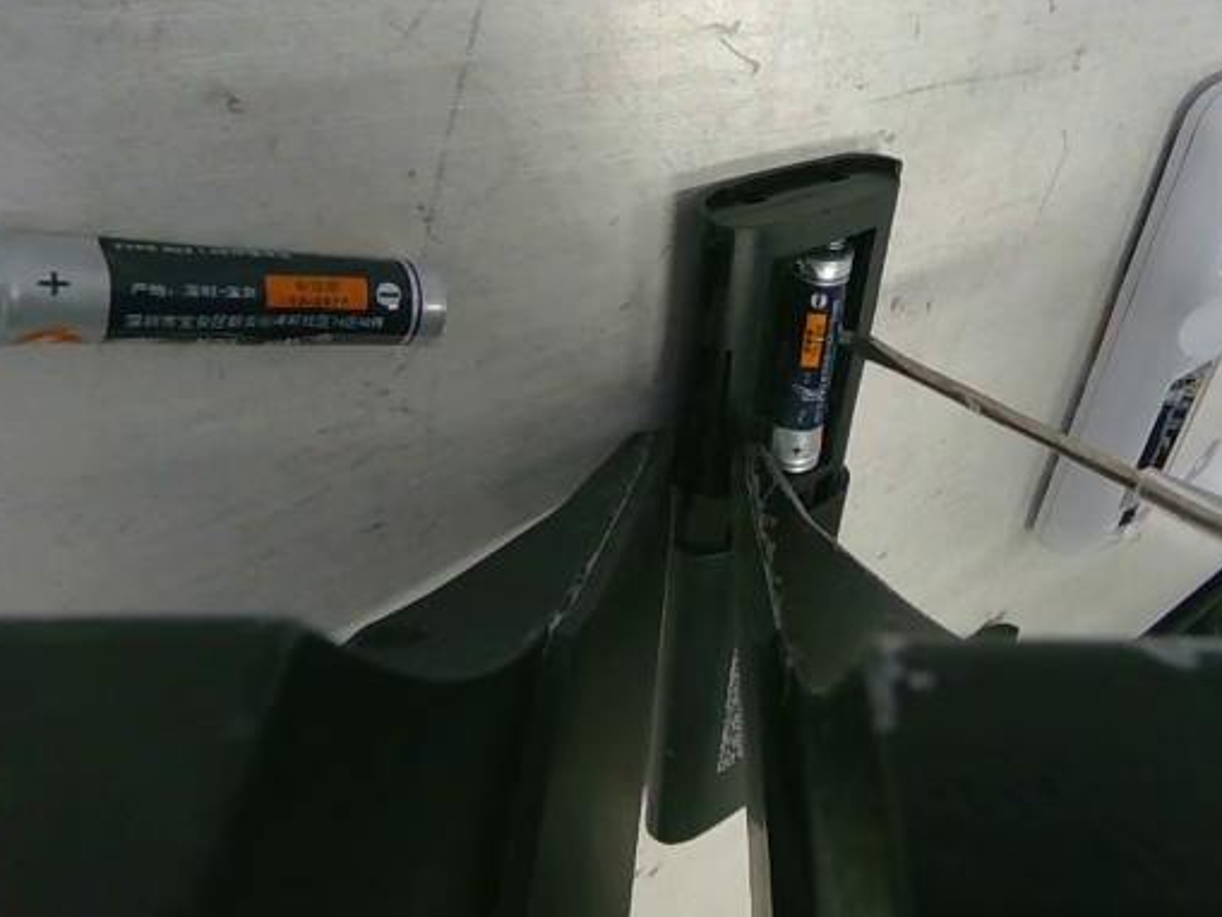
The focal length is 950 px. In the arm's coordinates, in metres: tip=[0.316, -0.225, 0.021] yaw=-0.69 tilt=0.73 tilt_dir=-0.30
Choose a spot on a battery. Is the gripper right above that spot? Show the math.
Battery: at (39, 286)
Going straight down, the gripper lands at: (698, 460)
Error right in the image ≈ -0.070 m
Error up in the image ≈ 0.059 m
Image right, in the arm's axes = (cos(yaw), sin(yaw)) = (cos(-0.69), sin(-0.69)) = (0.771, -0.637)
Image up, in the arm's axes = (-sin(yaw), cos(yaw)) = (0.637, 0.771)
Move = error right · image right + error up · image up = -0.070 · (0.771, -0.637) + 0.059 · (0.637, 0.771) = (-0.016, 0.090) m
Goal = tip + move = (0.316, -0.225) + (-0.016, 0.090) = (0.300, -0.135) m
Distance to move = √((-0.016)² + 0.090²) = 0.091 m
Lined up (within 0.02 m)? 0.091 ≥ 0.02, so no
